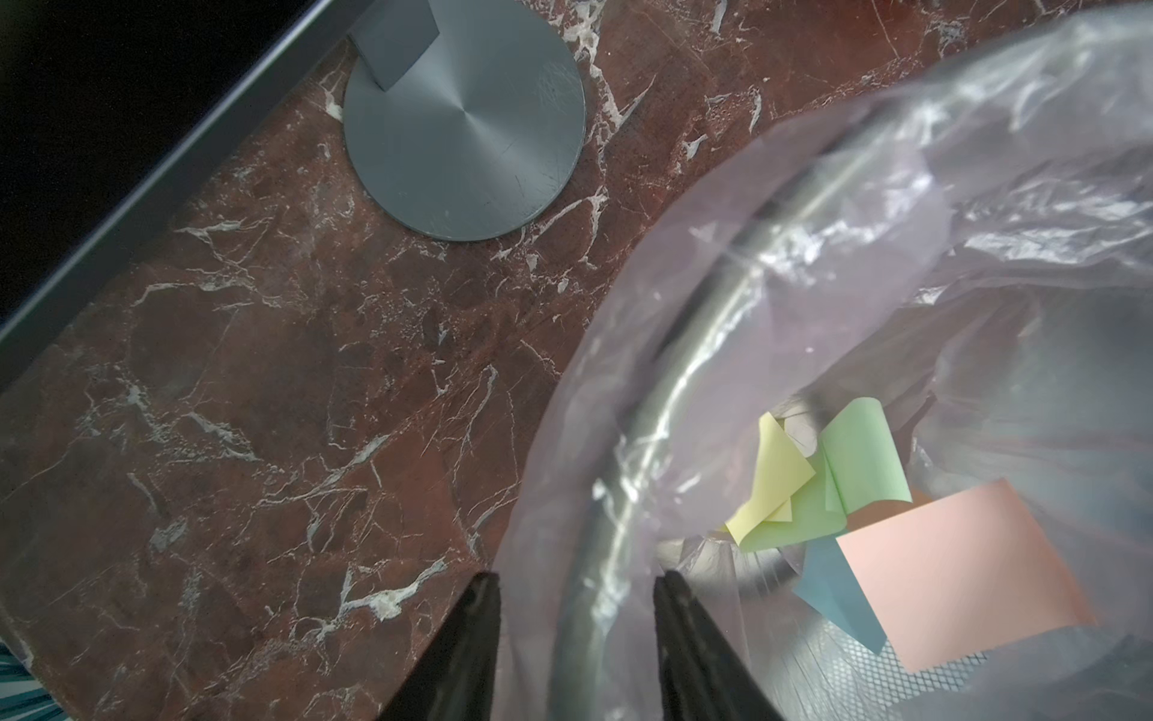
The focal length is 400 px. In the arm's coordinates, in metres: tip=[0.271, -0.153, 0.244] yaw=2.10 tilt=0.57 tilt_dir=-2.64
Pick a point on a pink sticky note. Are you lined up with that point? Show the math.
Pink sticky note: pixel (967, 581)
Going straight down, the gripper lands at: (576, 587)
Offset right in the image ~ 0.166 m
Offset up in the image ~ -0.031 m
Image right, in the arm's axes = (cos(yaw), sin(yaw)) = (cos(2.10), sin(2.10)) = (-0.505, 0.863)
Image up, in the arm's axes = (-sin(yaw), cos(yaw)) = (-0.863, -0.505)
Move = offset right * image right + offset up * image up = 0.166 * (-0.505, 0.863) + (-0.031) * (-0.863, -0.505) = (-0.057, 0.159) m
Target = tip + move = (0.271, -0.153) + (-0.057, 0.159) = (0.214, 0.006) m
Distance to move = sqrt((-0.057)**2 + 0.159**2) = 0.169 m
Lined up (within 0.02 m)? 0.169 >= 0.02, so no
